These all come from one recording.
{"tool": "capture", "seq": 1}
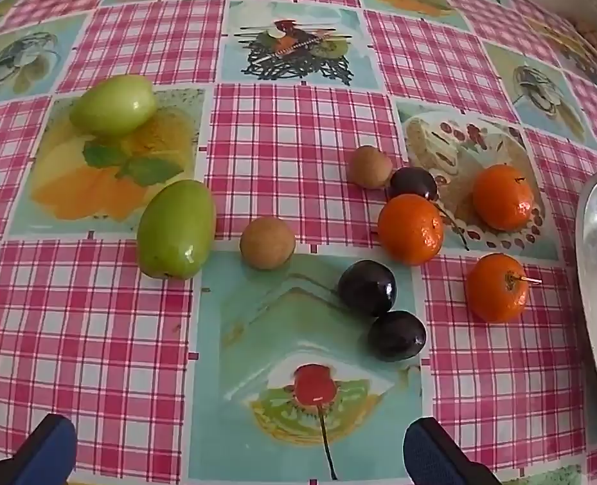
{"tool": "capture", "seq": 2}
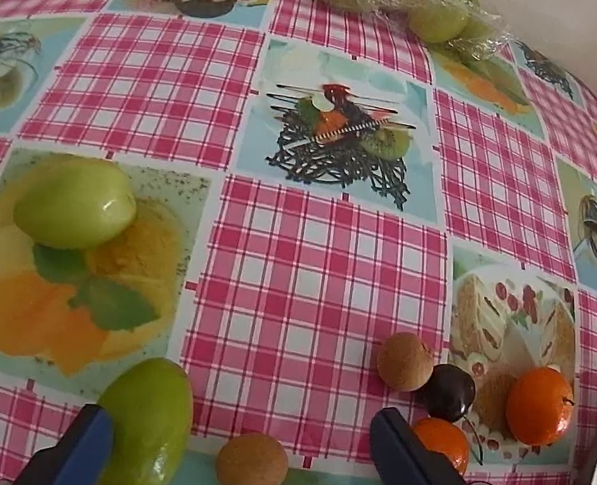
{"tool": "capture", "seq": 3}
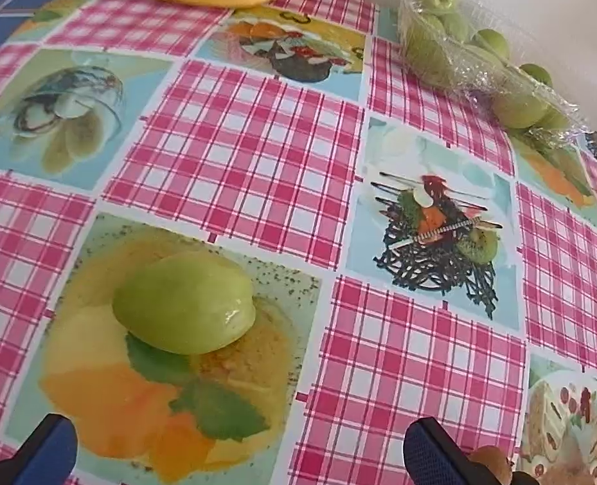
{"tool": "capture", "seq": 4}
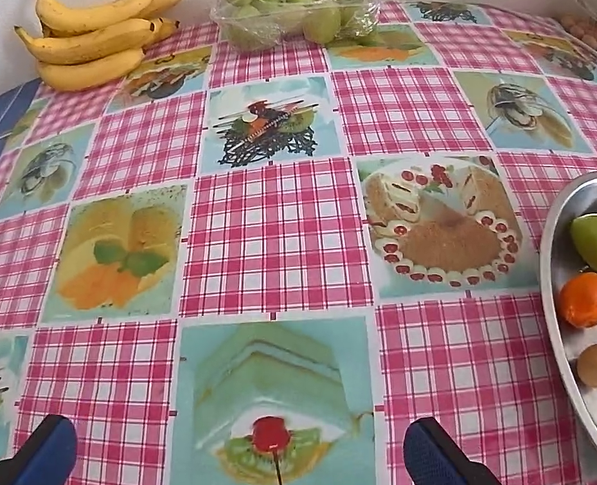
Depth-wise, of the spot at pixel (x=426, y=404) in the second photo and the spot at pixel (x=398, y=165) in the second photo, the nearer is the spot at pixel (x=426, y=404) in the second photo.
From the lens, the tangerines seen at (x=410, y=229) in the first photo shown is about 7.4 in away.
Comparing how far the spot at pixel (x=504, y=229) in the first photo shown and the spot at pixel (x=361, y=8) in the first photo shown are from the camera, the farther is the spot at pixel (x=361, y=8) in the first photo shown.
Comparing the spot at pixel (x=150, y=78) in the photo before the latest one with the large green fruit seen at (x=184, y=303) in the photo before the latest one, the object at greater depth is the spot at pixel (x=150, y=78) in the photo before the latest one.
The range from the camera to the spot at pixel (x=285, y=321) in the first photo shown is 7.4 in.
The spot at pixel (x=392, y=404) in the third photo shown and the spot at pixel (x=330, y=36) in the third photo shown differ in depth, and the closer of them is the spot at pixel (x=392, y=404) in the third photo shown.
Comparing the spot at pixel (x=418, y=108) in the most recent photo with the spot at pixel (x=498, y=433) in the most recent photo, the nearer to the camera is the spot at pixel (x=498, y=433) in the most recent photo.
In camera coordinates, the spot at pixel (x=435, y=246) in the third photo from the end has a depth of 8.0 in.
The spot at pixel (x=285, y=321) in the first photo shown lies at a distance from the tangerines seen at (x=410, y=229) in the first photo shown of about 3.0 in.
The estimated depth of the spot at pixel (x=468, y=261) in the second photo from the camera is 8.1 in.
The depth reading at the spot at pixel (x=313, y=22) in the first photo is 11.9 in.
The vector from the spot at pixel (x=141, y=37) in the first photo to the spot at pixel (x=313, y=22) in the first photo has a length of 5.6 in.
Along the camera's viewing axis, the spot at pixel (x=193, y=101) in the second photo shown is 8.1 in out.
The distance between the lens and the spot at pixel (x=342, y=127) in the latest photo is 12.6 in.
